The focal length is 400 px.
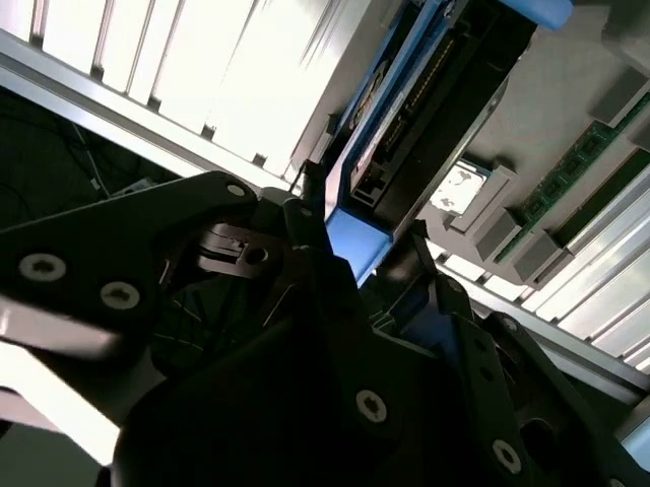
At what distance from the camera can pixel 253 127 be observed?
27.3 centimetres

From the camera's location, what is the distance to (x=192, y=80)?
10.26 inches

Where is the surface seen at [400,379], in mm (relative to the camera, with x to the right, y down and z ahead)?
(16, 28, 82)

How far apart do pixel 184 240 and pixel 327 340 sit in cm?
3.9

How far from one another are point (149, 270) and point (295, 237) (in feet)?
0.13

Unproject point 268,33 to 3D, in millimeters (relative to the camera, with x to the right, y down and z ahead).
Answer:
(-33, -126, 243)

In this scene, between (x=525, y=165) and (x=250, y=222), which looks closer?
(x=250, y=222)

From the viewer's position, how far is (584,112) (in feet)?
0.81

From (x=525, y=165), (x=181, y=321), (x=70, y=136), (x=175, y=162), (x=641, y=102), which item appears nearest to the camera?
(x=641, y=102)

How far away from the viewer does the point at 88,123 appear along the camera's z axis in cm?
27.9

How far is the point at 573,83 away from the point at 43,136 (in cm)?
135.1

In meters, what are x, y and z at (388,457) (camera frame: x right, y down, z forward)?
(0.010, 0.034, 0.063)

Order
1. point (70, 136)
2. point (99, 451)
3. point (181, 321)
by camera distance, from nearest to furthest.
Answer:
point (99, 451) → point (70, 136) → point (181, 321)

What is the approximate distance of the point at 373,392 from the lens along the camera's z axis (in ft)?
0.22

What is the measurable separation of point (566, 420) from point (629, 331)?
32.2cm

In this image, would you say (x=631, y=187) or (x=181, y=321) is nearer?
(x=631, y=187)

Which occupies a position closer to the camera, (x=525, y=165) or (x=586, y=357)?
(x=525, y=165)

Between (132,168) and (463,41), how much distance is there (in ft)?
4.09

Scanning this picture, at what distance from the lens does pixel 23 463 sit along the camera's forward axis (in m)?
1.10

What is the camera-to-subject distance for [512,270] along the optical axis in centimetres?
30.5

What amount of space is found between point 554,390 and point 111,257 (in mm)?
104

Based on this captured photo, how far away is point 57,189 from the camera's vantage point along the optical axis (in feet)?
4.07

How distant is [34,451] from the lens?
1134 millimetres
